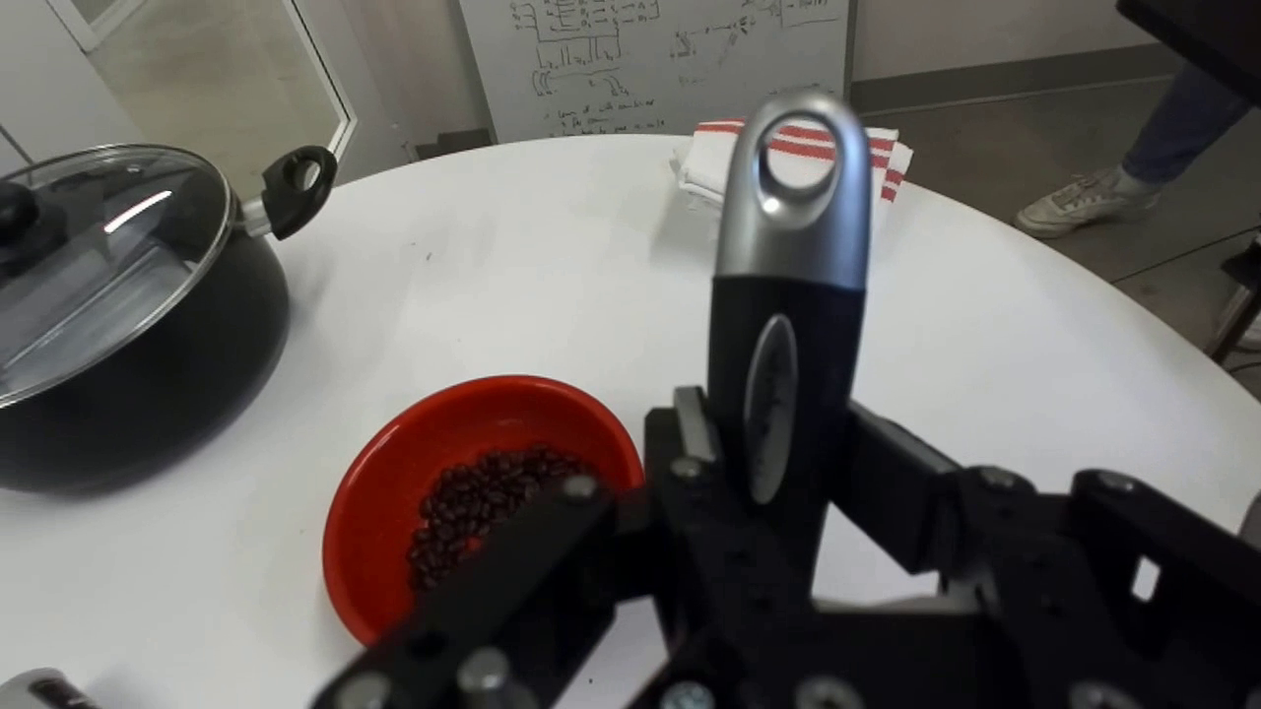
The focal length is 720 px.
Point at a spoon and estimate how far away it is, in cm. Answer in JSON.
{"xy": [787, 345], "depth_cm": 14.2}
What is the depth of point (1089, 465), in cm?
38.6
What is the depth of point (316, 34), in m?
1.568
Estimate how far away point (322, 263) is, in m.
0.610
